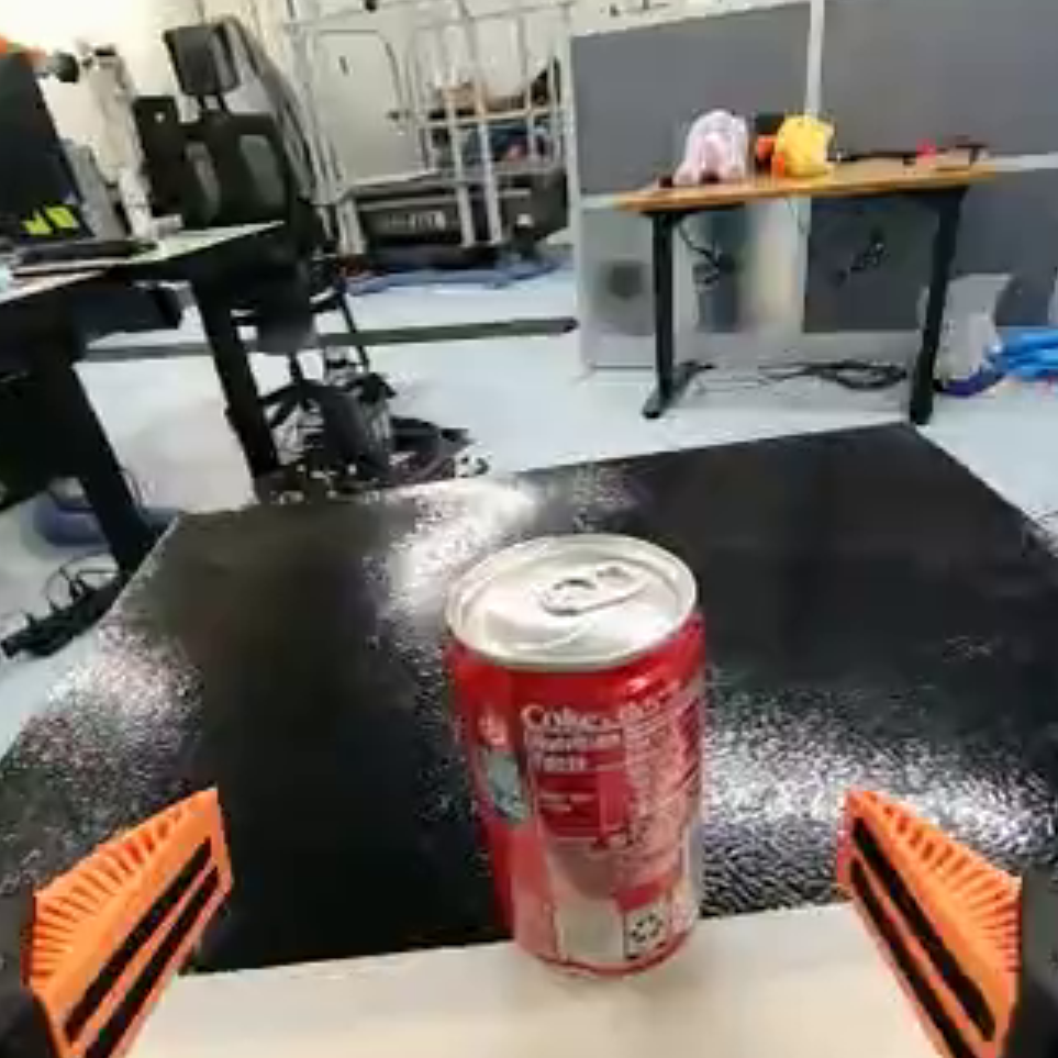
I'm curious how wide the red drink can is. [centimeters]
5.4cm

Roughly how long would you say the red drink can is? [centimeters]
It comes to about 11.2cm.

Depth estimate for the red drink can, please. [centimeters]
It's roughly 16.4cm from the lens.

